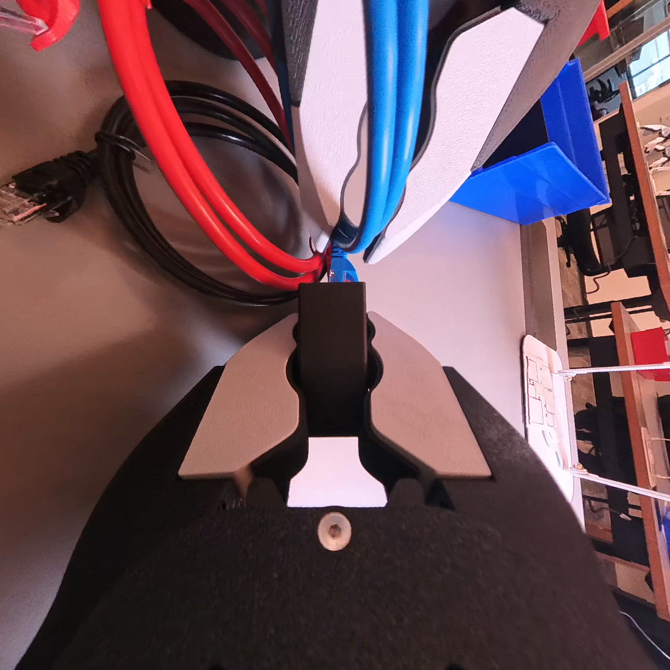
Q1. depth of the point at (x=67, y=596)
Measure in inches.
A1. That's 1.8 in.

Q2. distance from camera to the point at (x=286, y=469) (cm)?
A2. 7.2 cm from the camera.

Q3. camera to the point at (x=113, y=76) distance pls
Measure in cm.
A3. Maybe 13.1 cm.

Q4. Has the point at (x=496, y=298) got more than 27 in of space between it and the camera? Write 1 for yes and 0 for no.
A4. 0

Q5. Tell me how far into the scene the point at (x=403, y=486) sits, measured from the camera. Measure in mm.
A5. Looks like 59 mm.

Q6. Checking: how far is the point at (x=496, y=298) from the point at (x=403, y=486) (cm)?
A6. Roughly 36.6 cm in a straight line.

